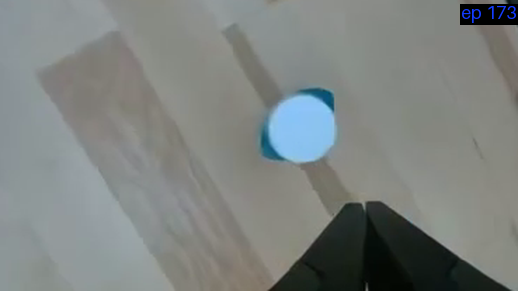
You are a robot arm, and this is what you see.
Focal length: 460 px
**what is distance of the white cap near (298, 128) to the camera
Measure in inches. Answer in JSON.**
{"estimate_in": 6.0}

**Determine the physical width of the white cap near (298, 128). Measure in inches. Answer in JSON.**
{"estimate_in": 0.9}

